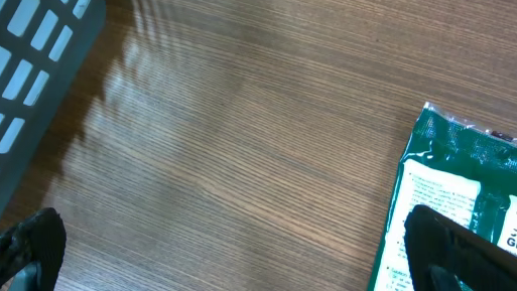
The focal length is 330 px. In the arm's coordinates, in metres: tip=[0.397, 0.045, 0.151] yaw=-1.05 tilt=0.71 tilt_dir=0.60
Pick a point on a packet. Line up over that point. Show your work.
Packet: at (475, 173)
Spot straight below the gripper: (248, 206)
Offset right in the image ≈ 0.165 m
Offset up in the image ≈ 0.026 m
Image right, in the arm's axes = (cos(yaw), sin(yaw)) = (cos(-1.05), sin(-1.05)) = (0.498, -0.867)
Image up, in the arm's axes = (-sin(yaw), cos(yaw)) = (0.867, 0.498)
Move = offset right * image right + offset up * image up = 0.165 * (0.498, -0.867) + 0.026 * (0.867, 0.498) = (0.105, -0.130) m
Goal = tip + move = (0.397, 0.045) + (0.105, -0.130) = (0.502, -0.085) m
Length of the move = sqrt(0.105^2 + (-0.130)^2) = 0.167 m
Already lined up (within 0.02 m)? 0.167 >= 0.02, so no
